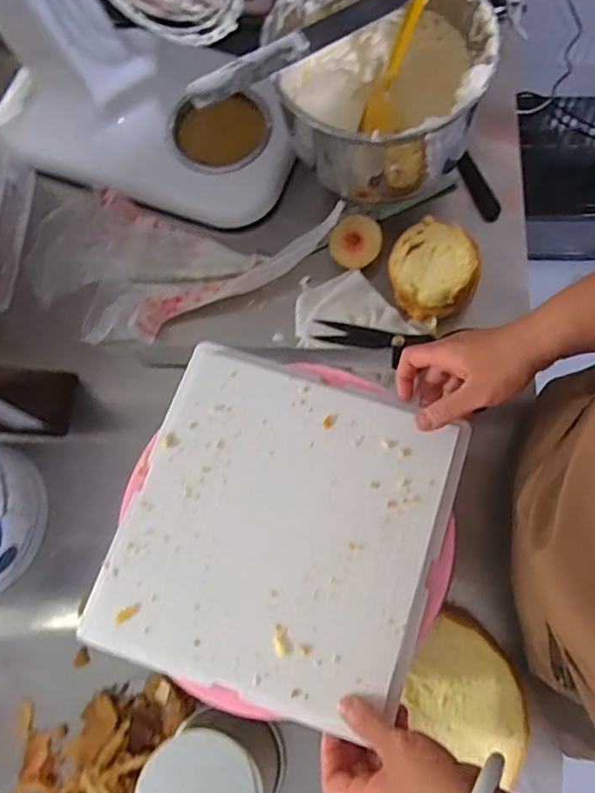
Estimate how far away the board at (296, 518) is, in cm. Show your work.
Opposite edges: (395, 400), (267, 718)
Physical size: about 29.4 cm
Size in pixels = sqrt((395 - 267)^2 + (718 - 400)^2) = 343 px
Focal length: about 610 px
Distance = focal length * physical size / size in pixels = 610 * 29.4 / 343 = 52.3 cm
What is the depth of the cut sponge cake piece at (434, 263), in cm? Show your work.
Opposite edges: (431, 216), (431, 323)
Physical size: about 12.3 cm
Size in pixels = 323 - 216 = 107 px
Distance = focal length * physical size / size in pixels = 610 * 12.3 / 107 = 70.1 cm
